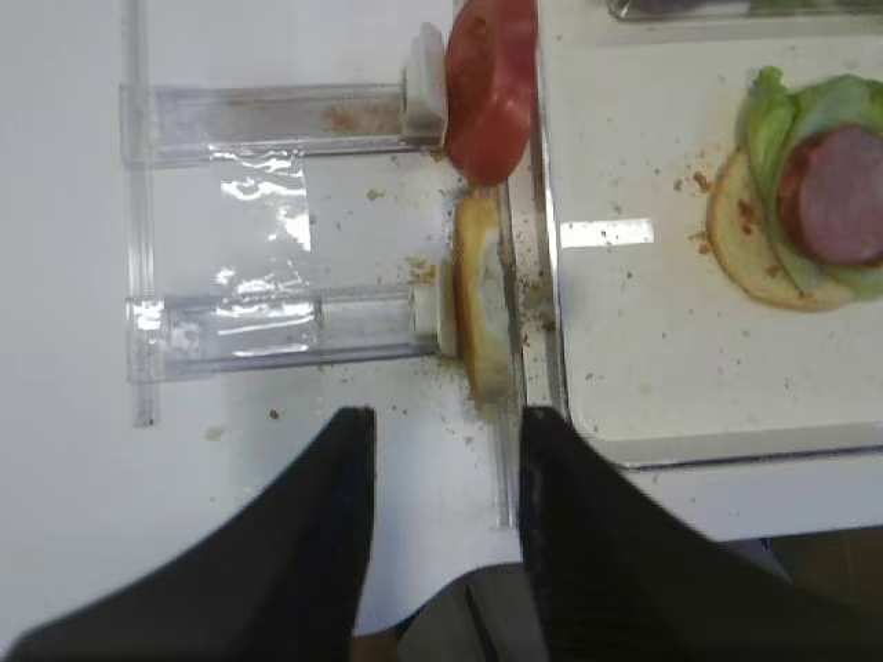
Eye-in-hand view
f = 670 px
(1) side-to-side offset of the tomato slice near 493,83 from fingertips
Use a full sentence.
Solution: Measured left/right from the fingertips, the tomato slice near 493,83 sits 0.022 m right.
(2) quick one: wrist camera frame, up or down for the fingers to point at the tomato slice near 493,83
Use a full sentence.
Solution: To point right at the tomato slice near 493,83, the image-frame shift for the gripper is up.
(3) How far is the tomato slice near 493,83 beyond where the jaws currently end, along the gripper axis? Use a full sentence.
Solution: The along-axis distance from the fingertips to the tomato slice near 493,83 works out to 0.198 m.
